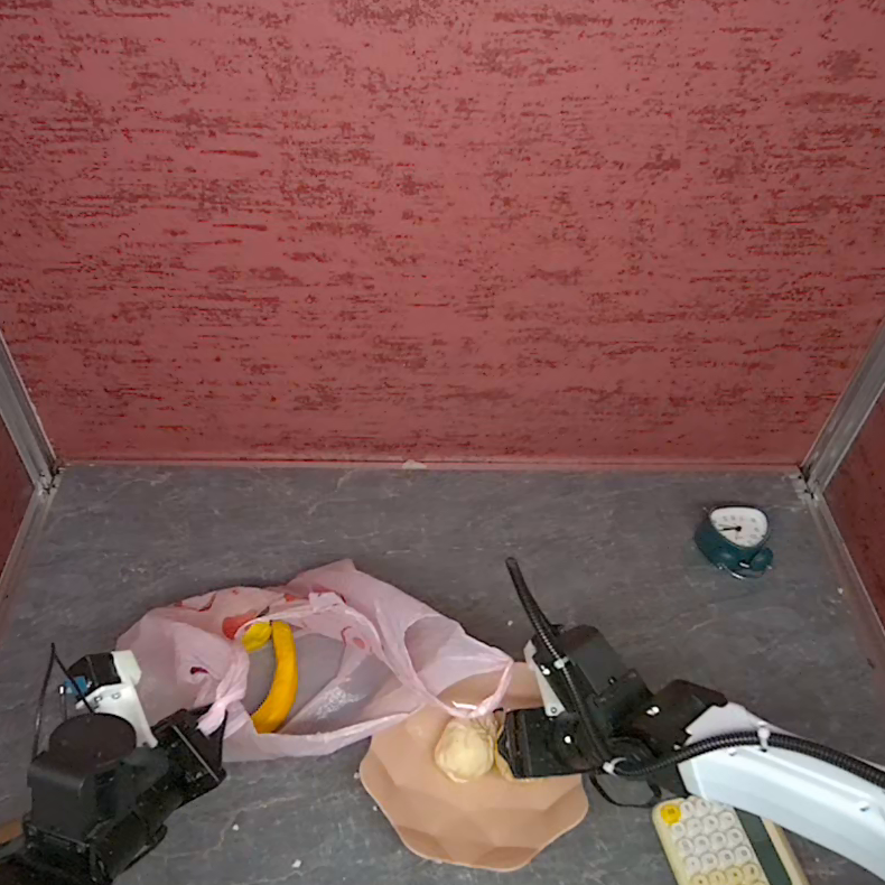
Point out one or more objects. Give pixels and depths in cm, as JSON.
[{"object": "teal twin-bell alarm clock", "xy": [734, 539], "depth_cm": 110.1}]
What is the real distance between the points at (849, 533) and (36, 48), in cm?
121.4
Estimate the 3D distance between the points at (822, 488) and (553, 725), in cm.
76.3
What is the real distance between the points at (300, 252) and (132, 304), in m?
0.24
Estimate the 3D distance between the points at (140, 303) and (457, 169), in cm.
43.7
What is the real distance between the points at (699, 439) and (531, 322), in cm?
35.4
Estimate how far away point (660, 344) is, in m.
1.10
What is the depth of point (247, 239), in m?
0.97
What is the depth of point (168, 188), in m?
0.93
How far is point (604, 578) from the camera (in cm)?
111.4
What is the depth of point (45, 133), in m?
0.89
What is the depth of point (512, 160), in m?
0.90
